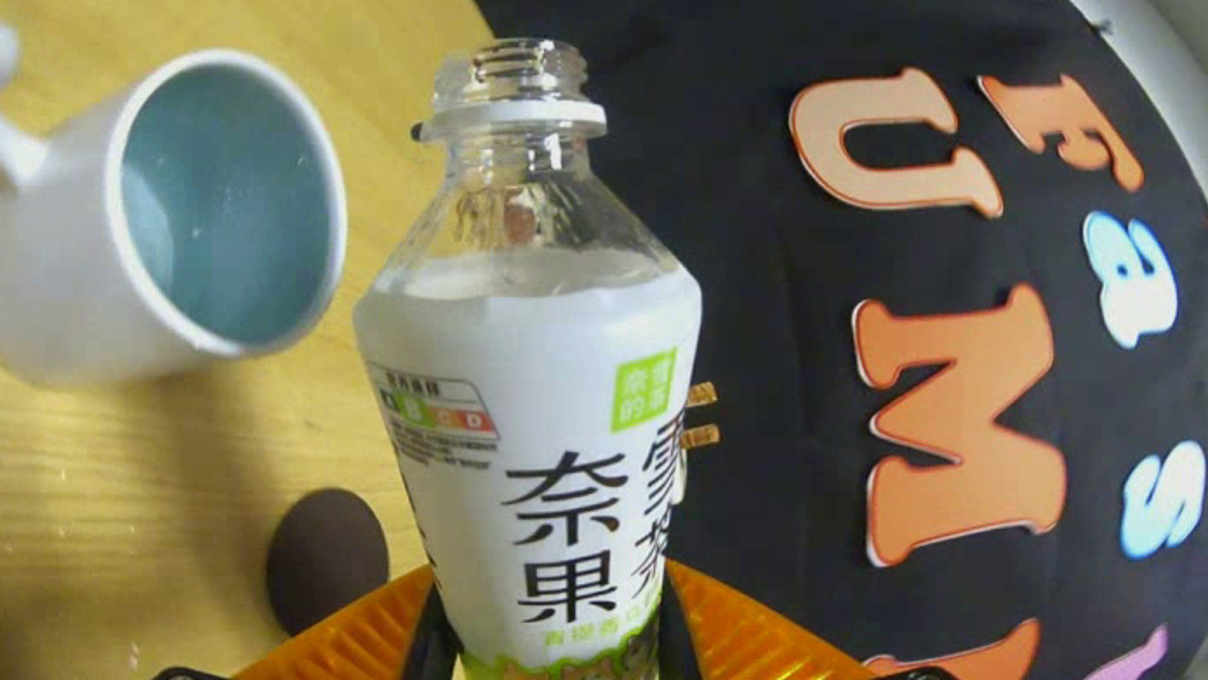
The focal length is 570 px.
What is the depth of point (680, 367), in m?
0.084
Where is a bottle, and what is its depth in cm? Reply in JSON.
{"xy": [525, 313], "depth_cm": 7.2}
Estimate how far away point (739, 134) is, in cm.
71.4
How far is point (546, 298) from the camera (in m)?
0.073
